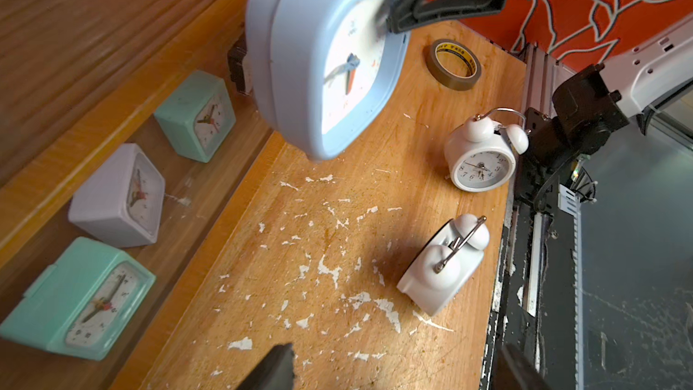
The way the teal cube located at (76, 298) must go, vertically in the frame, to land at the lilac cube located at (119, 196) is up.
The teal cube located at (76, 298) is, relative to the gripper in this image, on the left.
On the horizontal axis of the image, the lilac cube located at (119, 196) is positioned relative to the gripper on the left.
